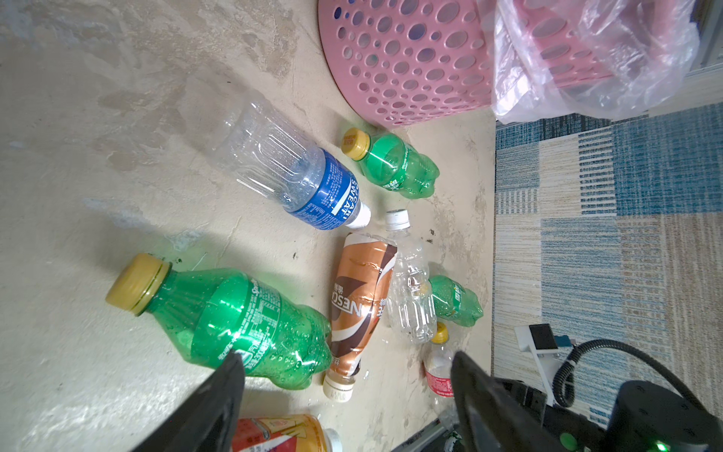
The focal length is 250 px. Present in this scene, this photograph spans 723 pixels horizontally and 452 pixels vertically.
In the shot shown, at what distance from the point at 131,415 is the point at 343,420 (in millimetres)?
215

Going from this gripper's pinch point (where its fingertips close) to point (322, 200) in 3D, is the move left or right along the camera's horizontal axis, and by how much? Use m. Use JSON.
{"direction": "left", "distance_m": 0.021}

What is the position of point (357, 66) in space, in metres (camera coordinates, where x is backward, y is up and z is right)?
(-0.273, 0.153, 0.011)

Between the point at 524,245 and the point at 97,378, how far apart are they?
0.85m

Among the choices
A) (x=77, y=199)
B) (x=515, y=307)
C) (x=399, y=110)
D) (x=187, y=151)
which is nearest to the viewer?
(x=77, y=199)

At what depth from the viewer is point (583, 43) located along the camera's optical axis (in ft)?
0.51

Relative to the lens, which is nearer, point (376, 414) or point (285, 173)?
point (285, 173)

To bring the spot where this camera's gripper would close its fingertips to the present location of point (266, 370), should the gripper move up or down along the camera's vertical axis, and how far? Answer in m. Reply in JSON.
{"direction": "down", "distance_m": 0.050}

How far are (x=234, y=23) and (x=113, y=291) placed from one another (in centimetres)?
21.9

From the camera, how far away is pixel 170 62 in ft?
0.62

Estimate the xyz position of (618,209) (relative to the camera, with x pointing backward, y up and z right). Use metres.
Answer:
(-0.583, 0.019, 0.625)

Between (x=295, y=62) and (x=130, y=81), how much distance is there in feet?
0.49

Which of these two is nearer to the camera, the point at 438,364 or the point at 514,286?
the point at 438,364

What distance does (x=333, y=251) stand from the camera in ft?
0.97

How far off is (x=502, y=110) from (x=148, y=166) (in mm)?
276

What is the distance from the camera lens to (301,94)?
0.27 metres

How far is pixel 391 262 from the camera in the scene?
26.8 centimetres

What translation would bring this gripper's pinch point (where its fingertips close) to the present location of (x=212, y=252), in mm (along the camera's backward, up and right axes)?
(-112, 25, -109)

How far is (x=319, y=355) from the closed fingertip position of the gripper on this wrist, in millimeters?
124

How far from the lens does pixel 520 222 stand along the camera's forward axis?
72.0 centimetres

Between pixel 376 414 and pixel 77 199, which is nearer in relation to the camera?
pixel 77 199

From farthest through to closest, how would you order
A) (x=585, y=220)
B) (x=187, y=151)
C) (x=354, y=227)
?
(x=585, y=220) > (x=354, y=227) > (x=187, y=151)

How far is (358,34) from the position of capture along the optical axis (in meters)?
0.25

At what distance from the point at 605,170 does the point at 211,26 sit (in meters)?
0.84

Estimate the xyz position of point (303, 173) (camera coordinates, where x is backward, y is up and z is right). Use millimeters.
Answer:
(-197, 33, -35)

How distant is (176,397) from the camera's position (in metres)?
0.18

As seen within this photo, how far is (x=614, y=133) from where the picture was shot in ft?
2.01
